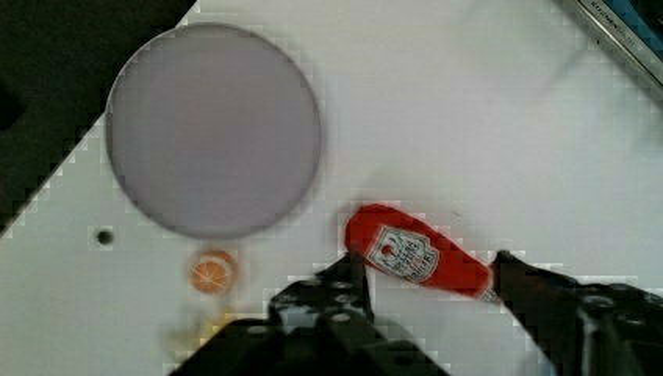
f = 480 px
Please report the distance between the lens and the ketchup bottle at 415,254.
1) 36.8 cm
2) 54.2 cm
2)
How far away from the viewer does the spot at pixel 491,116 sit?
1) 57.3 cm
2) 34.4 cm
1)
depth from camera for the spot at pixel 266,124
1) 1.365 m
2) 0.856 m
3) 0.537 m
3)
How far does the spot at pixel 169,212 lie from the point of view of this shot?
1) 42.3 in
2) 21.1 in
2)
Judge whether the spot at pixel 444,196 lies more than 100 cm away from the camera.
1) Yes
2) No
2)
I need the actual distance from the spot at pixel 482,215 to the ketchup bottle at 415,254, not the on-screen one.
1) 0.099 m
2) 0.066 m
1)
